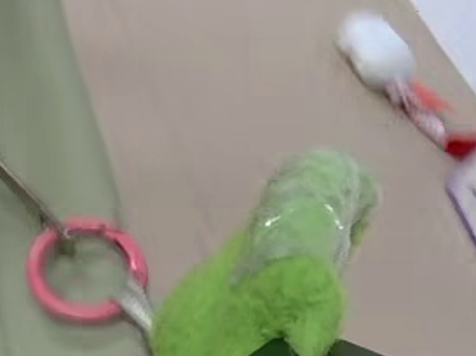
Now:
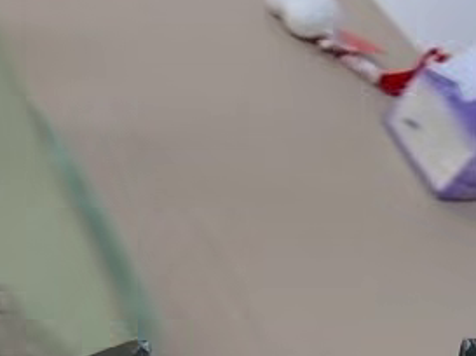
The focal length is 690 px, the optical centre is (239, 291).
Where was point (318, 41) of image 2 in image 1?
[388, 93]
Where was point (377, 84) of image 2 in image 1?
[444, 147]
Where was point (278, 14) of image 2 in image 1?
[348, 58]
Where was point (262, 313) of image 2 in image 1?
out of view
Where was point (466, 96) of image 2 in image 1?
out of view
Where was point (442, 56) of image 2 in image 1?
out of view
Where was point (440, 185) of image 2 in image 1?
out of view
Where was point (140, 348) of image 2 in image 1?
on the gripper
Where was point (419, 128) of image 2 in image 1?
out of view
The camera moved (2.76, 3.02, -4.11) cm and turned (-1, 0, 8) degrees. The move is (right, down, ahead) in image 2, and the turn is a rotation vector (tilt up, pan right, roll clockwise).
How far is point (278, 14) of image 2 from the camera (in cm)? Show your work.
Match in image 1: (348, 58)
Lens distortion: small
Without the rotation = (348, 58) rotated by (1, 0, -8) degrees = (314, 32)
Disparity in x = 314 - 278 = 36 px
Pixels from centre = 314 - 239 = 75 px
Depth = (focal length * move right - pixels from centre * move ahead) / disparity = (690 * 2.76 - 75 * (-4.11)) / 36 = (1904.4 - (-308.25)) / 36 = 2212.65 / 36 = 61.5 cm
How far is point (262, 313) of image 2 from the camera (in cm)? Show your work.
Match in image 1: out of view, so can't triangulate
Depth by eye: about 38.9 cm
